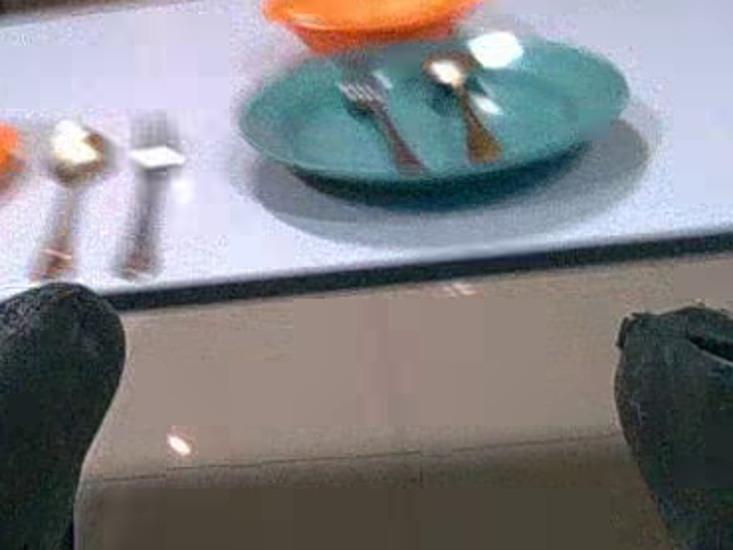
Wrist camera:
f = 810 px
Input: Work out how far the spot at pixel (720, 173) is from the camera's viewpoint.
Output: approx. 0.409 m
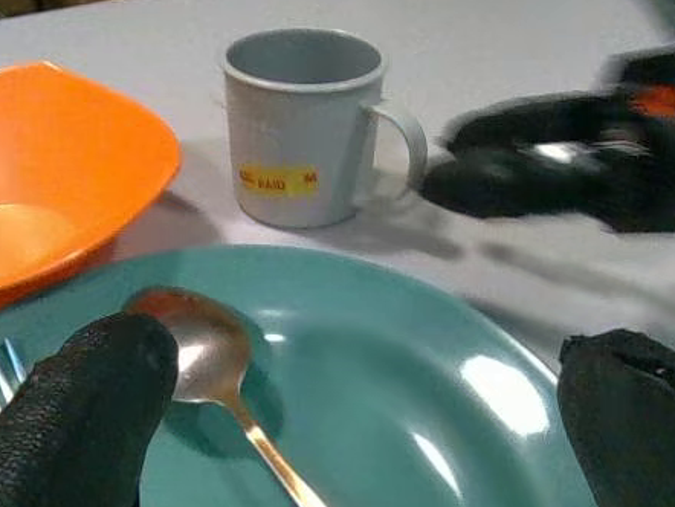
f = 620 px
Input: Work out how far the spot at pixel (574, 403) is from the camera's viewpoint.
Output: approx. 0.096 m
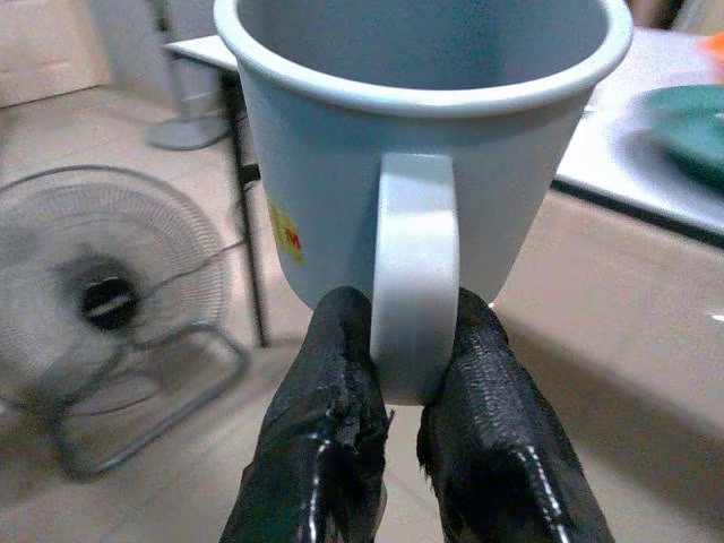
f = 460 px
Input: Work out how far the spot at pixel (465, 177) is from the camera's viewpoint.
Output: approx. 0.086 m
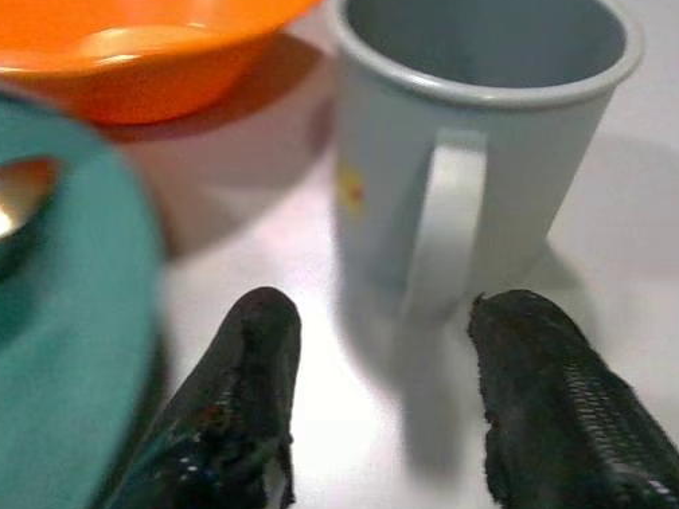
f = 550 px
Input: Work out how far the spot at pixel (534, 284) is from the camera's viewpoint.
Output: approx. 0.177 m
